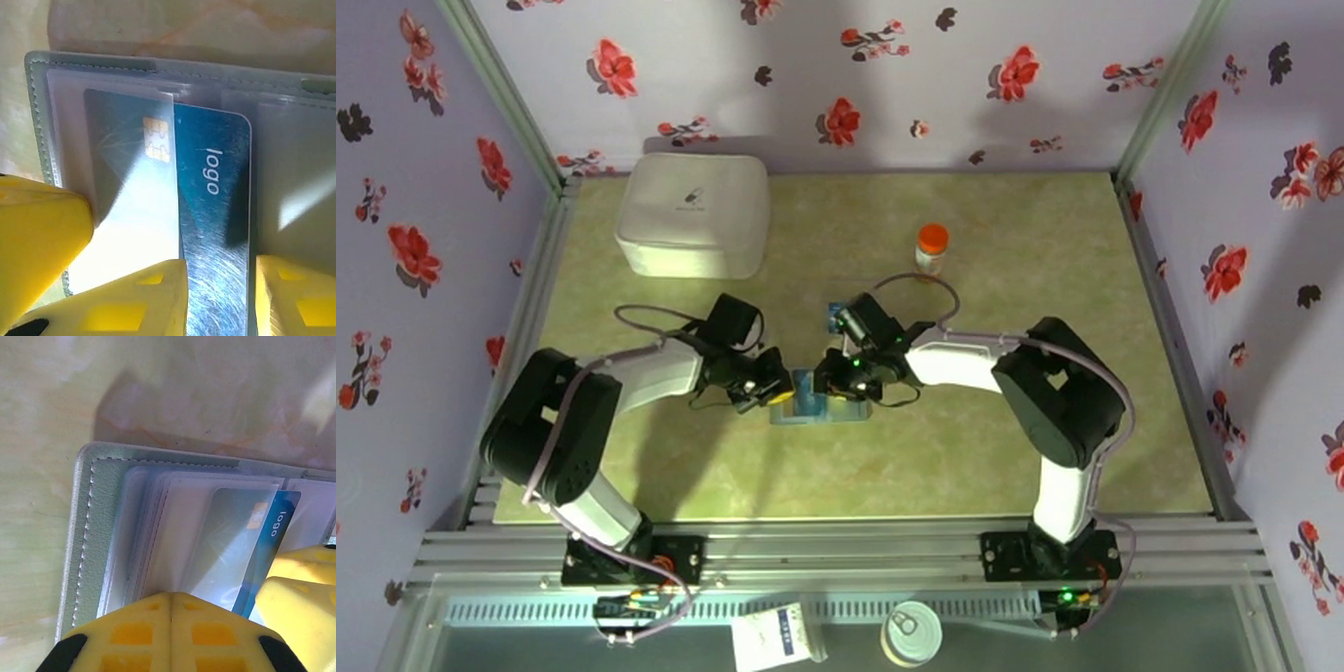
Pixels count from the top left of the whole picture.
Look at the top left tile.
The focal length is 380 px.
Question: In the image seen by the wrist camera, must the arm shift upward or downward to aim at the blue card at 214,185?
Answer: Camera frame says up.

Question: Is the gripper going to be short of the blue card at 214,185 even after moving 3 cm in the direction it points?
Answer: No

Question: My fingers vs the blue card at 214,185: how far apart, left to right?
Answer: Close to 0.2 cm to the left.

